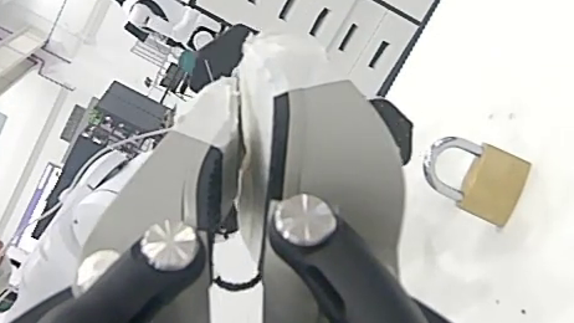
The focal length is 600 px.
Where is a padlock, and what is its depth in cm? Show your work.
Position in the image: (488, 181)
Edge pixels: (458, 207), (486, 144)
Span in pixels = sqrt((486 - 458)^2 + (207 - 144)^2) = 69 px
Actual span: about 4.3 cm
Distance from the camera = focal length * actual span / span in pixels = 600 * 4.3 / 69 = 37.4 cm
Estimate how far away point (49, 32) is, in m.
6.499
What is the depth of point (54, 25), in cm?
650.1
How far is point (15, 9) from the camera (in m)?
6.533
